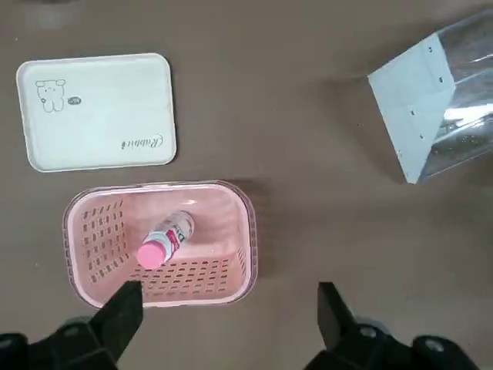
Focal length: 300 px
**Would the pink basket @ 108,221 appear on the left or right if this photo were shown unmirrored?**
Left

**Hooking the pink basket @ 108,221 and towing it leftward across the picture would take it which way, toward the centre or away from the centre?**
Away from the centre

